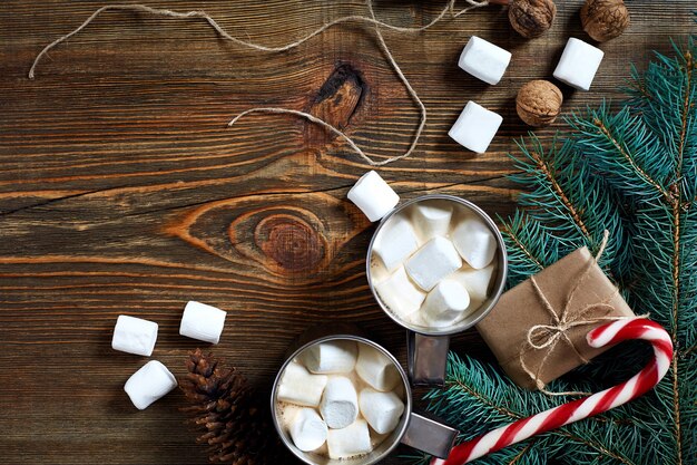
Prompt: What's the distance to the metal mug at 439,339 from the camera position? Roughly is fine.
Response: approximately 60 centimeters

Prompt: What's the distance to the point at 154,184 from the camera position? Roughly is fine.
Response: approximately 66 centimeters

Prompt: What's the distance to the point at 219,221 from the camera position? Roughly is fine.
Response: approximately 66 centimeters

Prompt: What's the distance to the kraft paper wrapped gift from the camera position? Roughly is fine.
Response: approximately 61 centimeters

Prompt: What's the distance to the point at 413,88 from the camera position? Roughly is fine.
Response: approximately 66 centimeters

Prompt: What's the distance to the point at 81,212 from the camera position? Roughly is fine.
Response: approximately 66 centimeters

